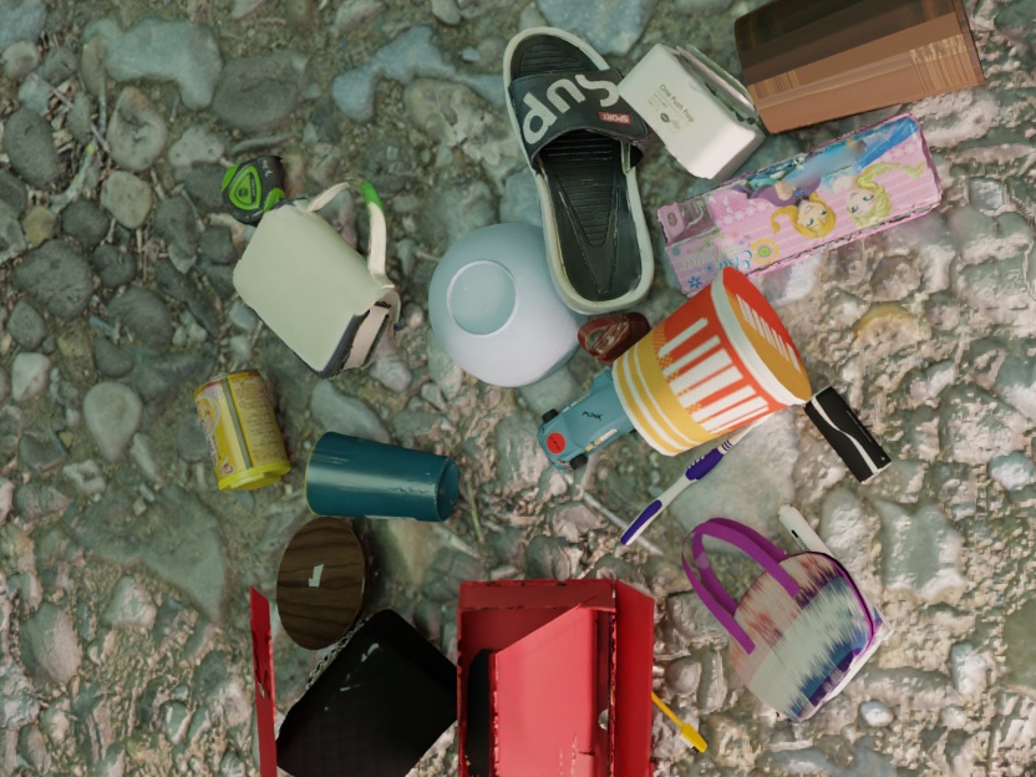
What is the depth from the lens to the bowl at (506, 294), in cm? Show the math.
Opposite edges: (505, 222), (506, 387)
Actual size parallel to the image plane ≈ 14.6 cm
Size in the image = √((506 - 505)² + (387 - 222)²) = 165 px
Focal length ≈ 1140 px
Distance = focal length × actual size / size in the image = 1140 × 14.6 / 165 = 100.9 cm
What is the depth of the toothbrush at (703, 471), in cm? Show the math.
Opposite edges: (620, 546), (762, 417)
Actual size parallel to the image plane ≈ 16.4 cm
Size in the image = √((762 - 620)² + (546 - 417)²) = 192 px
Distance = focal length × actual size / size in the image = 1140 × 16.4 / 192 = 97.4 cm
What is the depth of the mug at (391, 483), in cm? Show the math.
Opposite edges: (305, 472), (459, 481)
Actual size parallel to the image plane ≈ 14.0 cm
Size in the image = √((459 - 305)² + (481 - 472)²) = 154 px
Distance = focal length × actual size / size in the image = 1140 × 14.0 / 154 = 103.6 cm
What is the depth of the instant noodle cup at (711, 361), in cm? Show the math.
Opposite edges: (629, 421), (782, 323)
Actual size parallel to the image plane ≈ 14.8 cm
Size in the image = √((782 - 629)² + (421 - 323)²) = 182 px
Distance = focal length × actual size / size in the image = 1140 × 14.8 / 182 = 92.7 cm
